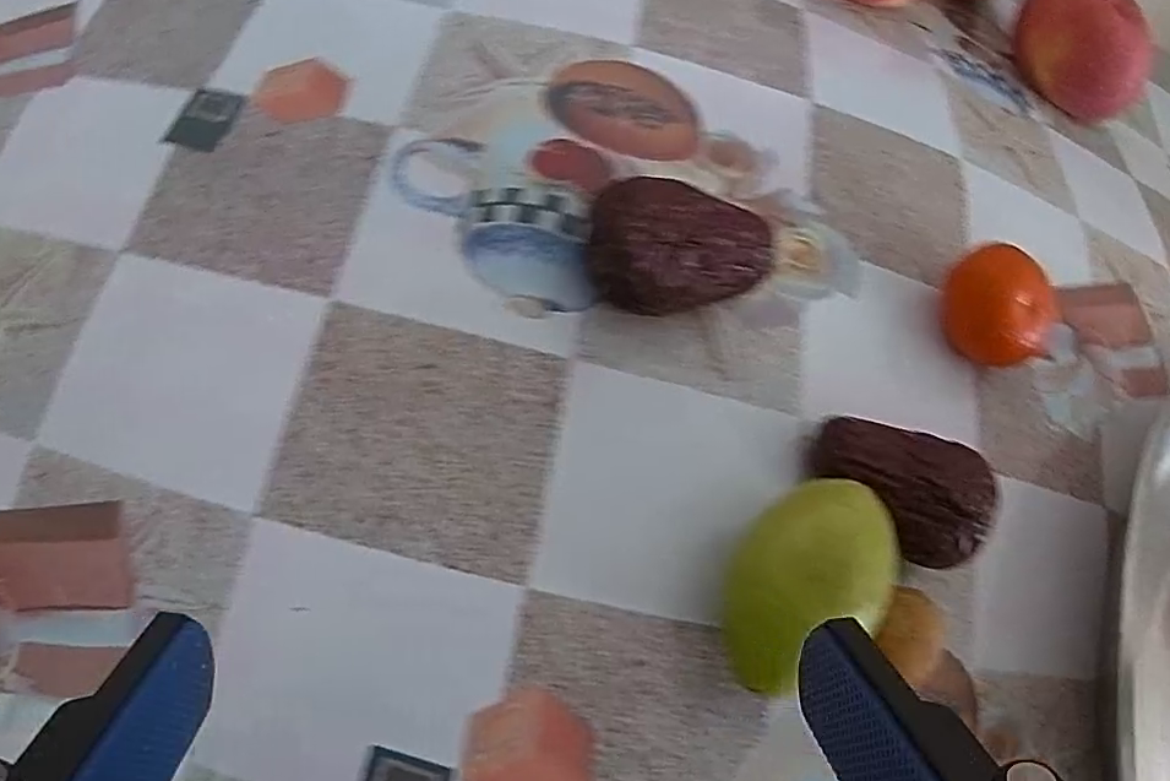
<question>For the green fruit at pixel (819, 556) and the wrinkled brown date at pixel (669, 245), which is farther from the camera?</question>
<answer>the wrinkled brown date</answer>
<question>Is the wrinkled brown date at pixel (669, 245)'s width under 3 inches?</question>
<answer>yes</answer>
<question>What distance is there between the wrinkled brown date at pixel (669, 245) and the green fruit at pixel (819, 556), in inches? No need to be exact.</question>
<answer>3 inches</answer>
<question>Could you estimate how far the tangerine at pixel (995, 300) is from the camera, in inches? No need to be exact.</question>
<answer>7 inches</answer>
